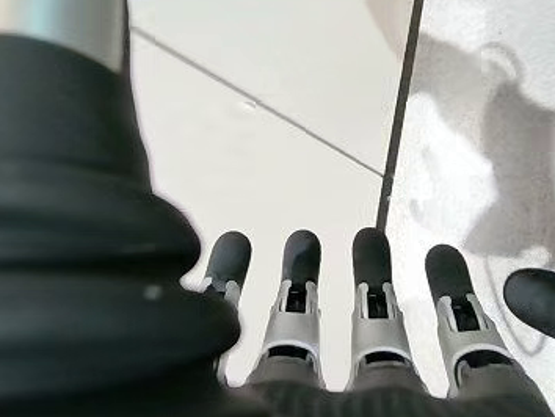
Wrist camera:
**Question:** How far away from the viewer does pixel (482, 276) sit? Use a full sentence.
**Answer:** Relative to the camera, pixel (482, 276) sits at a depth of 51.1 cm.

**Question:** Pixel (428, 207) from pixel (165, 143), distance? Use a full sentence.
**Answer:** The 3D distance between pixel (428, 207) and pixel (165, 143) comes to 35.7 cm.

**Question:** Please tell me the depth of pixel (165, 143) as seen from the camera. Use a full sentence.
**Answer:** From the viewpoint of this photo, pixel (165, 143) is 27.0 cm away.

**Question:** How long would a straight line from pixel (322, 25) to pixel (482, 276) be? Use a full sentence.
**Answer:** From pixel (322, 25) to pixel (482, 276) it is 31.2 cm.

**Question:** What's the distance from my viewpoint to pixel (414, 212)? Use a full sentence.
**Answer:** From the lens, pixel (414, 212) is about 54.6 cm away.

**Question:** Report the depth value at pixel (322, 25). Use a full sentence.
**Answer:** From the viewpoint of this photo, pixel (322, 25) is 38.0 cm away.

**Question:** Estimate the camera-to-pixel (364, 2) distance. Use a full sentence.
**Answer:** Measured from the camera, pixel (364, 2) is 43.4 cm away.

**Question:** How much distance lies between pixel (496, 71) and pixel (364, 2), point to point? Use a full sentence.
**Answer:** Pixel (496, 71) and pixel (364, 2) sit about 20.0 cm from each other.

